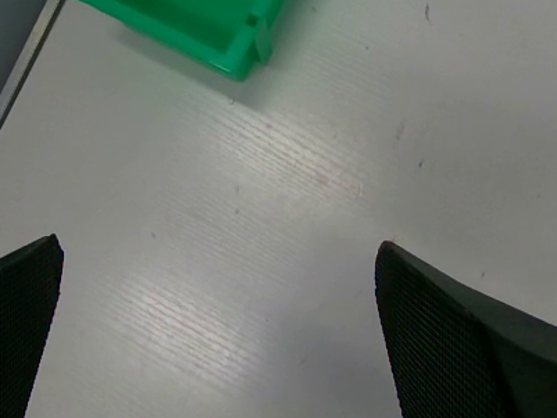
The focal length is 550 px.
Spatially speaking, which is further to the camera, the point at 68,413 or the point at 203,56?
the point at 68,413

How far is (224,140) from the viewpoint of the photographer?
1.313 feet

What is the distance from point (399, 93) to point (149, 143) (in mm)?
187

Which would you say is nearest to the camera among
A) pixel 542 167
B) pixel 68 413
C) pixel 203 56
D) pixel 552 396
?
pixel 552 396

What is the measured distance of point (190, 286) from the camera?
0.400 metres

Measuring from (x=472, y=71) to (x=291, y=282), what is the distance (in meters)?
0.196

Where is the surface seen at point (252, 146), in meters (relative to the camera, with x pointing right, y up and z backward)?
(-0.020, 0.046, -0.398)

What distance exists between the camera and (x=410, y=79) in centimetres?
39.0

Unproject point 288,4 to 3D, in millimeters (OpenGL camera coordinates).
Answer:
(7, 152, -398)

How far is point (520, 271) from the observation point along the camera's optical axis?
0.382 meters

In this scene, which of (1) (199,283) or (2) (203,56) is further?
(1) (199,283)

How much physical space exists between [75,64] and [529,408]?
0.413 meters

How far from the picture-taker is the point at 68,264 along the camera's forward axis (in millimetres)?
409

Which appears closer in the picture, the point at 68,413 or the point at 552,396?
the point at 552,396

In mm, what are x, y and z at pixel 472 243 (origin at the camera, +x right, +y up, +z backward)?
(132, -23, -384)

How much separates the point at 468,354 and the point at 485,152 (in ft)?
1.050

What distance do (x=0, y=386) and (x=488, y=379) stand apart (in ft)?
0.306

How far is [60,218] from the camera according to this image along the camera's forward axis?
41.0 cm

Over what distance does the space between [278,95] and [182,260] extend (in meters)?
0.141

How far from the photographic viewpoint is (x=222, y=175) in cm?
40.0

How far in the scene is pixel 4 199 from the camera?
1.359 feet

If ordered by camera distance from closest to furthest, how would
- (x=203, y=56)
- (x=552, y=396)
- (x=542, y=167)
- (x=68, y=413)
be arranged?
(x=552, y=396) → (x=203, y=56) → (x=542, y=167) → (x=68, y=413)

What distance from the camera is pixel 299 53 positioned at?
1.302 feet
